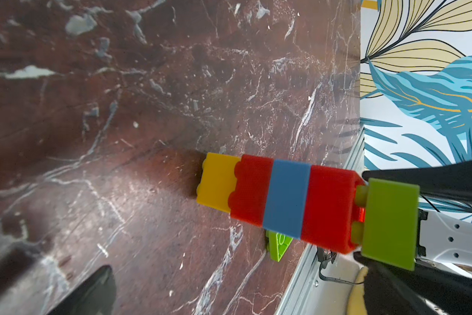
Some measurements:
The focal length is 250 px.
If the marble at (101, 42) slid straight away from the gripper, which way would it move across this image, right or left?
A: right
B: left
B: left
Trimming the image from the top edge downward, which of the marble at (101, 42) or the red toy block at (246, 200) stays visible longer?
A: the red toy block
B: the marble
A: the red toy block
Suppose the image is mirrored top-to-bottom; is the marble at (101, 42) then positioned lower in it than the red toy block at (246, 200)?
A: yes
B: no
A: yes
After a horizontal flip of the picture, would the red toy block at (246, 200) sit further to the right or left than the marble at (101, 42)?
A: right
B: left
B: left
